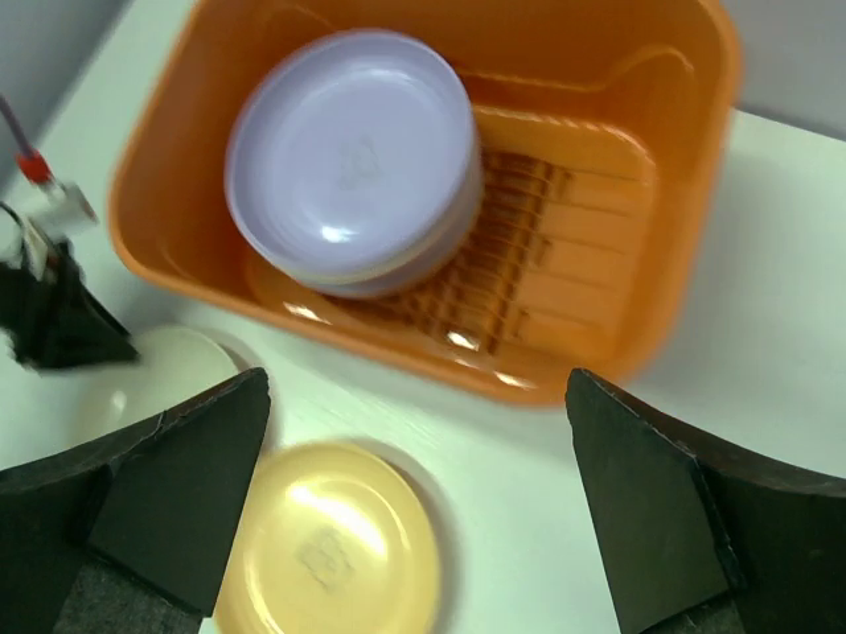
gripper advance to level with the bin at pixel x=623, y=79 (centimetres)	28.4
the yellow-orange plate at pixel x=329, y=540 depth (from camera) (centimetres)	43.0
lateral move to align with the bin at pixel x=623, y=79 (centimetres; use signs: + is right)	13.8
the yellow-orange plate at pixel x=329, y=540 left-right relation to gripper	left
